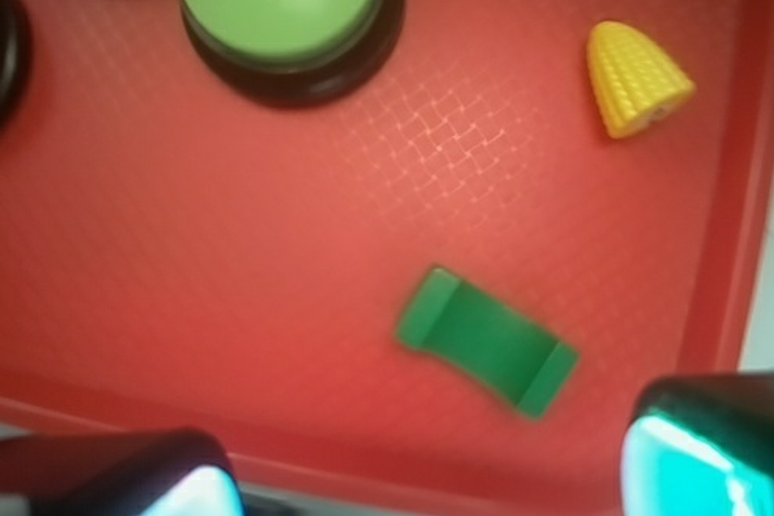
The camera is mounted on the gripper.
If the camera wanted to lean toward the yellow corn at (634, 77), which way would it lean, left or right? Right.
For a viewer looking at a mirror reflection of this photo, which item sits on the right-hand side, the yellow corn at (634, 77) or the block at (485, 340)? The block.
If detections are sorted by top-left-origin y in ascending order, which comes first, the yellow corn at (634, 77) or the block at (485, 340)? The yellow corn.
